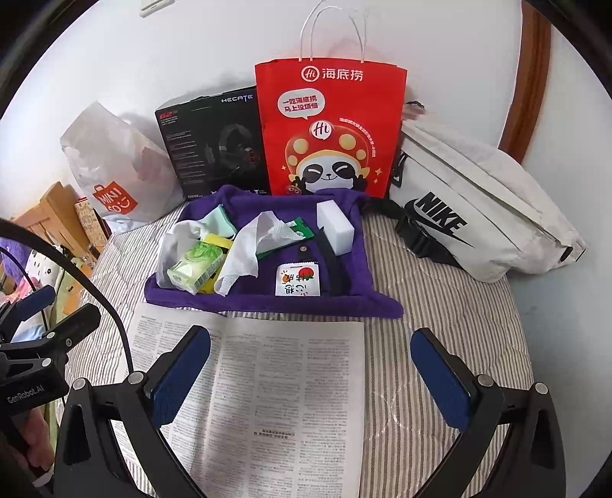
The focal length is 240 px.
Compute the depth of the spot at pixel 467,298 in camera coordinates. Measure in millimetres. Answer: Maybe 325 mm.
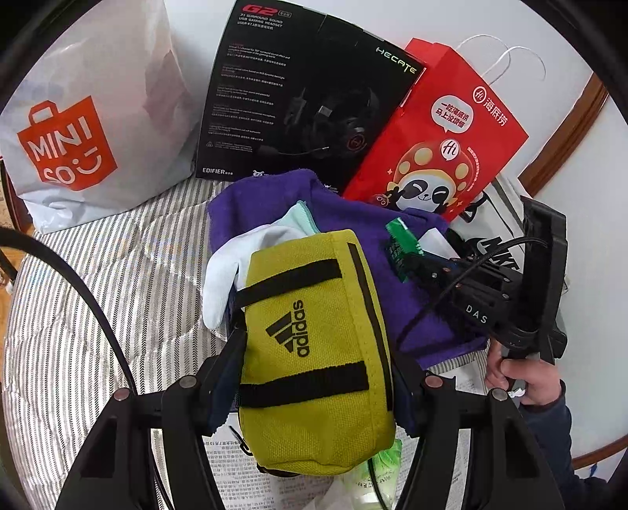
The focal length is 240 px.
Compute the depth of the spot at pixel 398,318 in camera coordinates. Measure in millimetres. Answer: Maybe 268 mm.
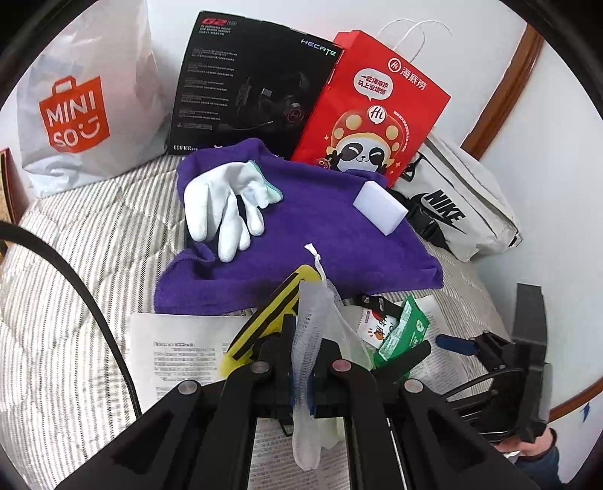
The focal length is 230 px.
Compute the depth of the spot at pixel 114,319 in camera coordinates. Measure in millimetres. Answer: Maybe 147 mm.
